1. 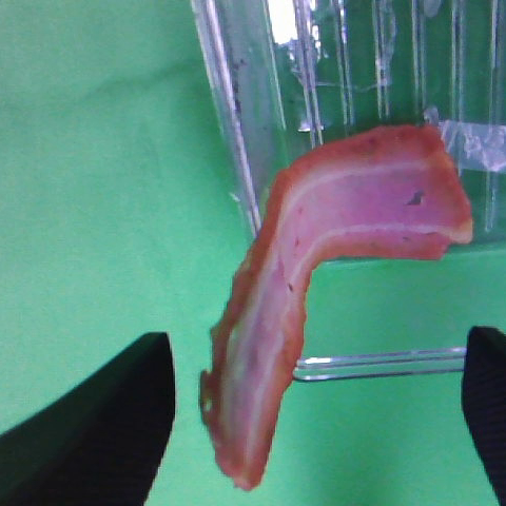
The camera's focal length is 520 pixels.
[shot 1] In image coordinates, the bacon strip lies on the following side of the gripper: right.
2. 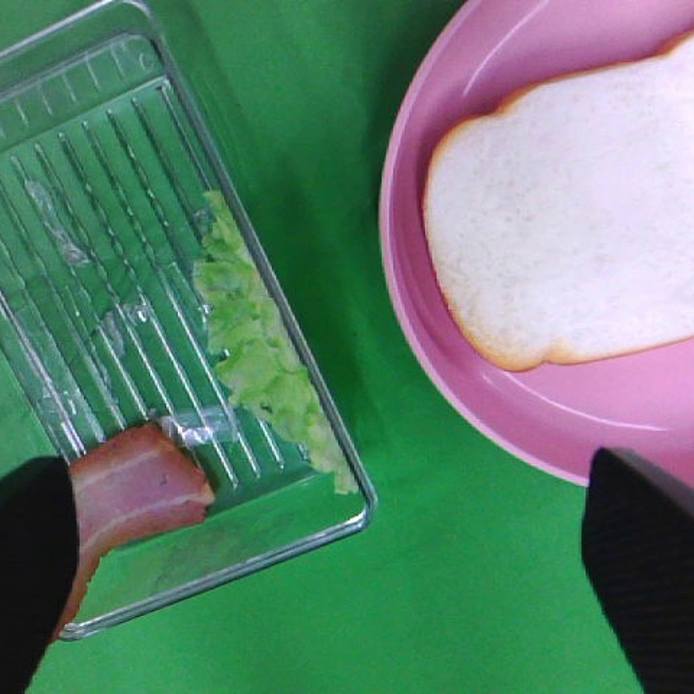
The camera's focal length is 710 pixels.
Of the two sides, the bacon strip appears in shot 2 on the left.
